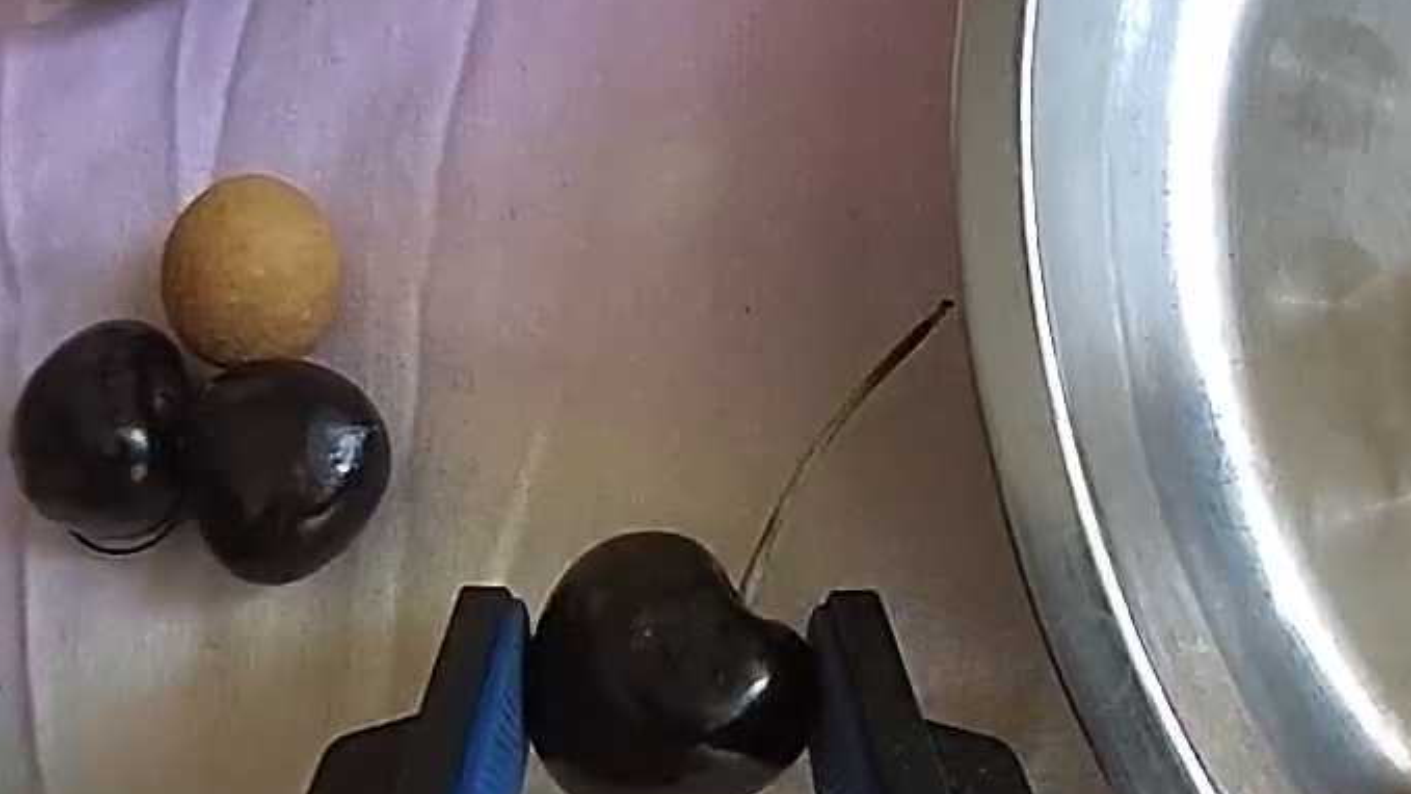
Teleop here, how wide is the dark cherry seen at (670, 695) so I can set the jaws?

Roughly 2.6 cm

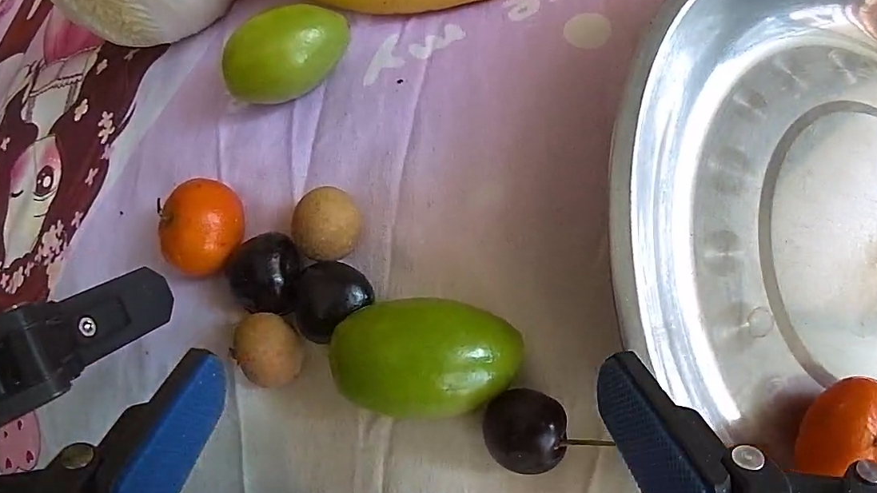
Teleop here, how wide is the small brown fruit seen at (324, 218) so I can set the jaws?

Roughly 2.4 cm

